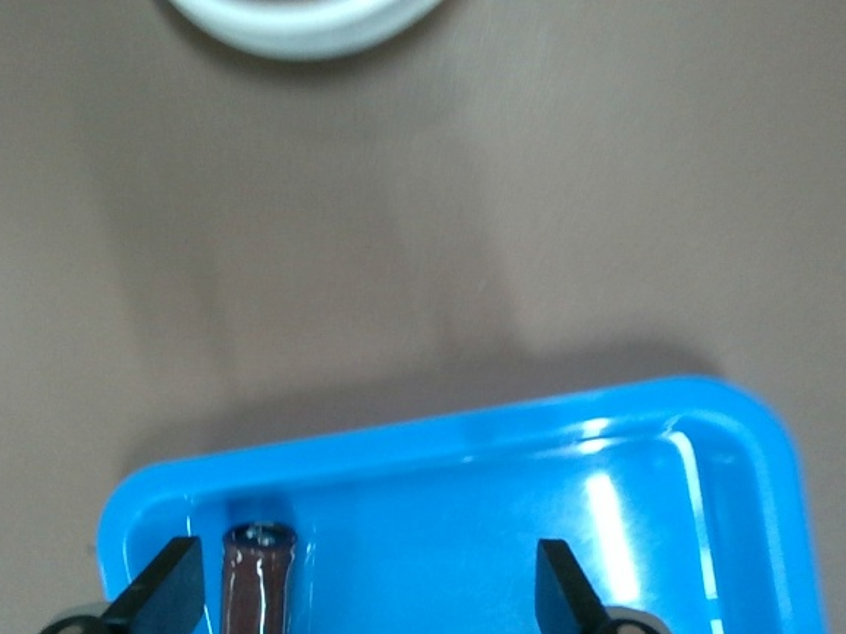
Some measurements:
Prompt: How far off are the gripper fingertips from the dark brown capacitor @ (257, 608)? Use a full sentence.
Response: Right now, the dark brown capacitor @ (257, 608) is 3.2 in from the gripper tips.

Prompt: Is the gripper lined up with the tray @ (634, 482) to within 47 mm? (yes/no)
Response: No

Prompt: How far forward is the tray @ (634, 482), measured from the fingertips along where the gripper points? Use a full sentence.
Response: Measured along the approach axis, the fingertips are short of the tray @ (634, 482) by 2.4 in.

